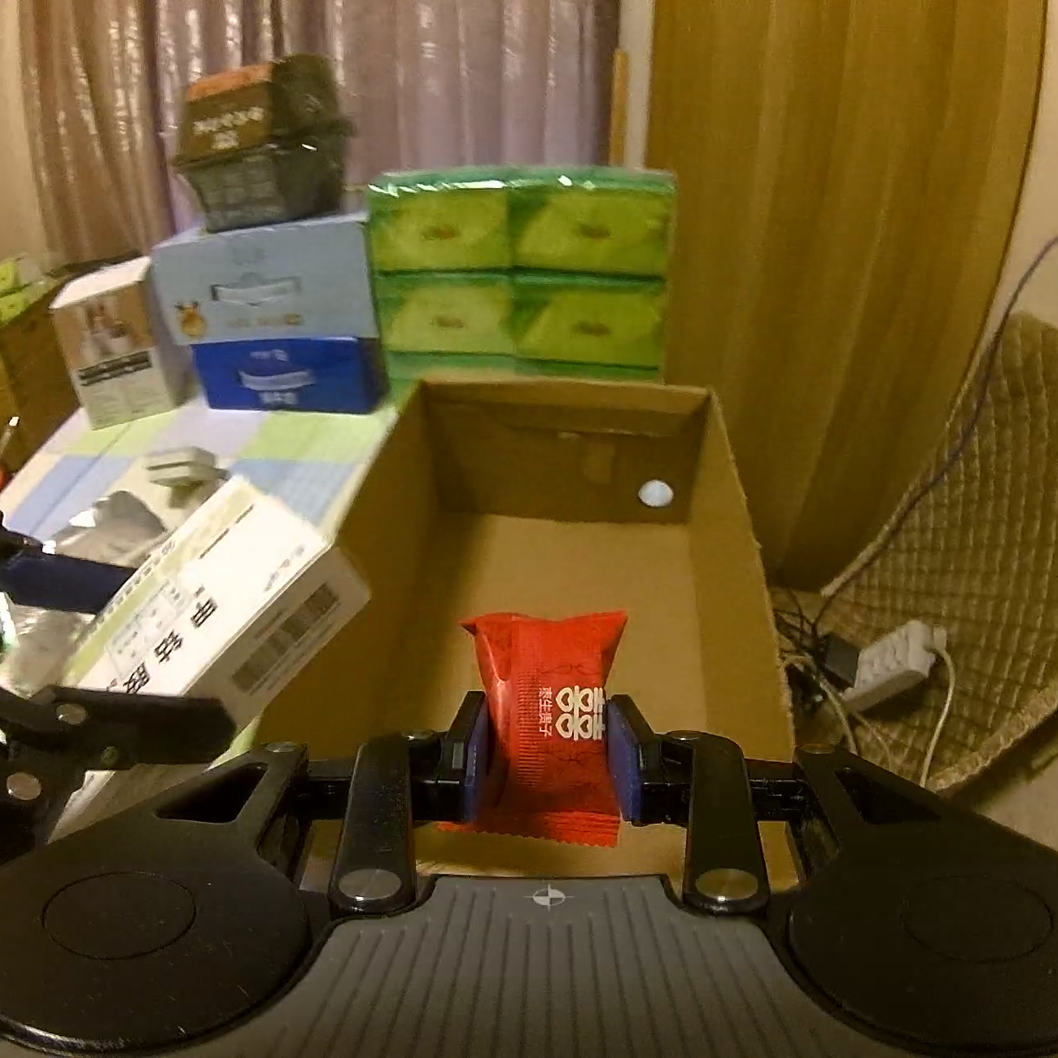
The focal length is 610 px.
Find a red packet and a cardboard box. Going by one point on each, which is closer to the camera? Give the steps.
Red packet: pixel (542, 670), depth ≈ 13.5 cm
Cardboard box: pixel (289, 281), depth ≈ 50.6 cm
Compare the depths: 13.5 < 50.6
Closer to the camera: red packet
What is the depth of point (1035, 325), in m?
0.475
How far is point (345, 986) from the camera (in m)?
0.041
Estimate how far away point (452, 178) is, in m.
0.427
